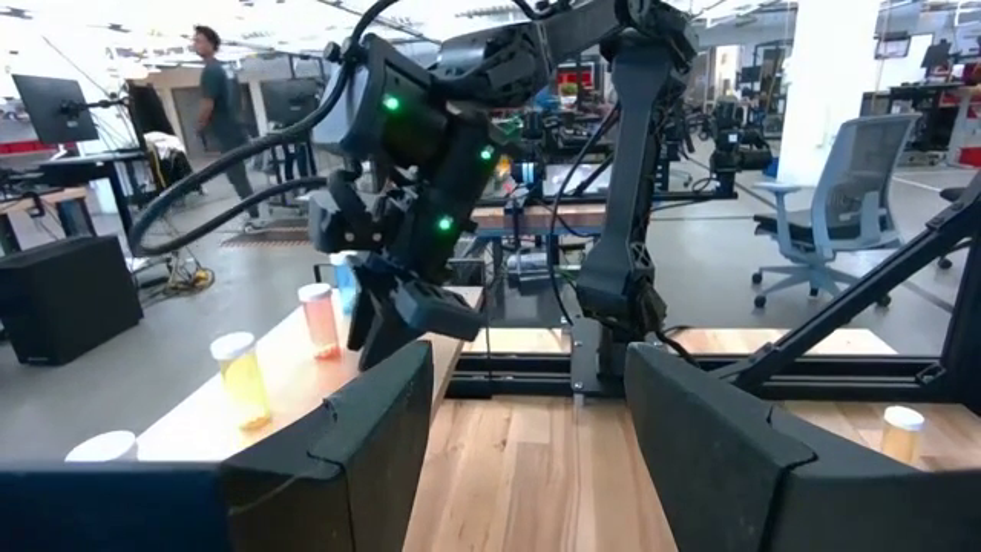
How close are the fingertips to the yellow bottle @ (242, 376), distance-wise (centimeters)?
Roughly 27.7 centimeters

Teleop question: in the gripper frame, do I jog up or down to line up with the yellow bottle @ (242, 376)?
Down

